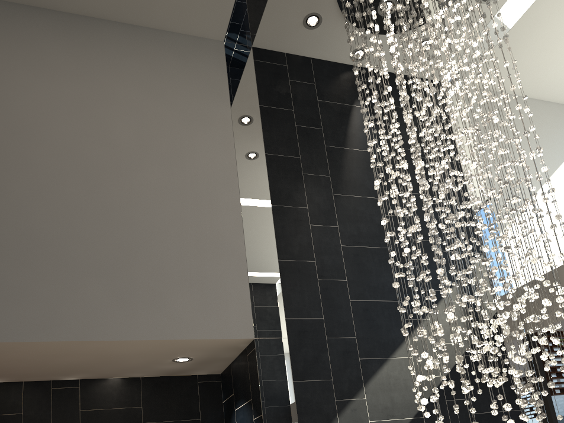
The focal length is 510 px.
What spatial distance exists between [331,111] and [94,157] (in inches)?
98.3

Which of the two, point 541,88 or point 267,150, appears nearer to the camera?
point 267,150

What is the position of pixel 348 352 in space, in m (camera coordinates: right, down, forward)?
(0.60, 1.22, 4.39)

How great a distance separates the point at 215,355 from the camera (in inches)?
177

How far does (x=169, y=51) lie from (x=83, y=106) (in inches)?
42.7

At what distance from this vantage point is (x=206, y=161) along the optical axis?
4.91 m

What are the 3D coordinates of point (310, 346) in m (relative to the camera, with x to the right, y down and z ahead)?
(0.25, 1.15, 4.29)

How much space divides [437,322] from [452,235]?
755mm

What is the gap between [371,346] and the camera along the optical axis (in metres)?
4.49

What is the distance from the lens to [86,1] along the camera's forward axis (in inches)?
203

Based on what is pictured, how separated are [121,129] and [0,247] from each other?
1.49 meters

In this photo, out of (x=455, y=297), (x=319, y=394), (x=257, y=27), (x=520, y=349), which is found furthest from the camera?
(x=257, y=27)

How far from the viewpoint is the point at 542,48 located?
6.36 metres

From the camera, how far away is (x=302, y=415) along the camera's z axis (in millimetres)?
3948

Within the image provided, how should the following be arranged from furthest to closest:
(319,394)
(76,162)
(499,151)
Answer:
(76,162) > (319,394) > (499,151)

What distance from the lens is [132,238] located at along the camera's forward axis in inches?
168

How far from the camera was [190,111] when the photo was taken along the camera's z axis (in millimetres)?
5125

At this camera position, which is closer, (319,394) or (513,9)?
(319,394)

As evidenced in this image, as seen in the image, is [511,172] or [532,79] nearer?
[511,172]

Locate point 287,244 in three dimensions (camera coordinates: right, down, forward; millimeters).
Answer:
(49, 305, 4740)

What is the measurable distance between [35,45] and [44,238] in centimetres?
187

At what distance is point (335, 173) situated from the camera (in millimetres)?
5357

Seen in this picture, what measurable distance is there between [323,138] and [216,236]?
1.68 metres
